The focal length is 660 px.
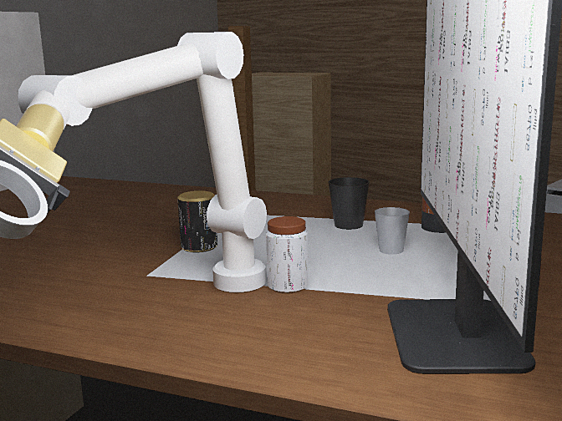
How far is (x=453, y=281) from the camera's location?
1128 millimetres

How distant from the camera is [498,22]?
673 millimetres

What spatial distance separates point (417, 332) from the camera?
92.0 cm

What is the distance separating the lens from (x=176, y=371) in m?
0.853

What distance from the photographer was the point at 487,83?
28.27 inches

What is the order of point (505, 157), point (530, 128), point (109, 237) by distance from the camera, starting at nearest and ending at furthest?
point (530, 128), point (505, 157), point (109, 237)

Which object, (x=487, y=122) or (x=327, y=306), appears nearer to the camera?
(x=487, y=122)

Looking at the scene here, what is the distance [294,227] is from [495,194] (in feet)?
1.402

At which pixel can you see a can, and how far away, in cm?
[196, 222], 129.0 cm

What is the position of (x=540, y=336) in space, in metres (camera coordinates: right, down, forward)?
(0.364, 0.177, 0.919)

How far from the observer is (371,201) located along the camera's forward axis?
1.664m

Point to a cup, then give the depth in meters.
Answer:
(349,201), 1.410 meters

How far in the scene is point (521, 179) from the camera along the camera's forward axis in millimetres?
602

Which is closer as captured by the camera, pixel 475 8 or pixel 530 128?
pixel 530 128

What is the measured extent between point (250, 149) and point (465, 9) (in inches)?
80.79

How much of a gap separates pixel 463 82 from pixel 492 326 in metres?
0.349

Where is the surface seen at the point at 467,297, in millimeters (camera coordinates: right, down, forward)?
(251, 118, 883)

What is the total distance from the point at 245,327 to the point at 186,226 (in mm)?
375

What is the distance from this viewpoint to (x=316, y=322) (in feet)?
3.230

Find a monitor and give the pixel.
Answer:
(484,182)
